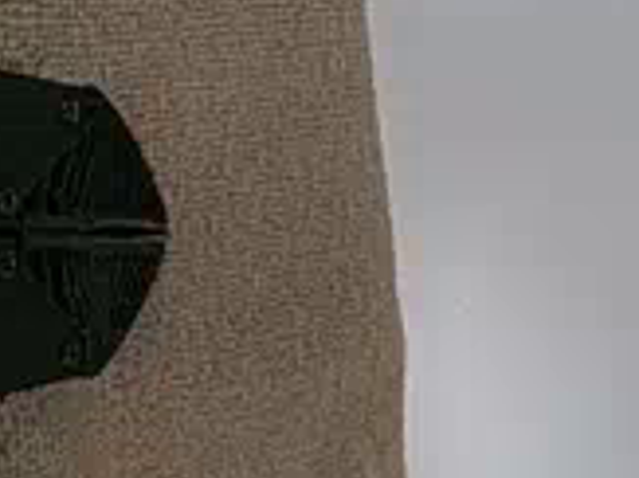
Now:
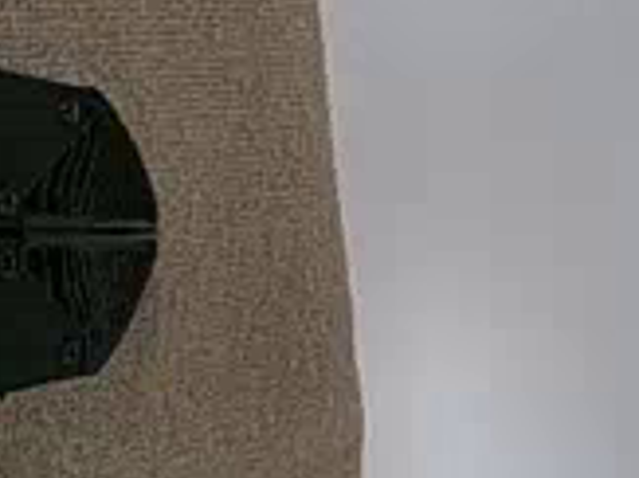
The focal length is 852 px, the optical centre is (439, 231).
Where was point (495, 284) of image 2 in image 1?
[548, 178]
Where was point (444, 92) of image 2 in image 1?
out of view
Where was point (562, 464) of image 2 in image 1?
[614, 375]
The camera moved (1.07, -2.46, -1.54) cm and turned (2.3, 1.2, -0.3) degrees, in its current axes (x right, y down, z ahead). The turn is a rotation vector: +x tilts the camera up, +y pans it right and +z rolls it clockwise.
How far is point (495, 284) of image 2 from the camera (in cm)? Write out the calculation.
In image 1: (548, 178)
Lens distortion: small
With the camera's turn undone = (548, 178) rotated by (-2.3, -1.2, 0.3) degrees = (530, 213)
Parallax in y = 213 - 284 = -71 px
Pixels from centre = 213 - 231 = -18 px
Depth = (focal length * move down - pixels from centre * move ahead) / parallax = (852 * (-2.46) - (-18) * (-1.54)) / (-71) = (-2095.92 - 27.72) / (-71) = -2123.64 / (-71) = 29.9 cm
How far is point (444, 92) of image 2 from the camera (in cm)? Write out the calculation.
In image 1: out of view, so can't triangulate
Depth by eye: about 27.3 cm
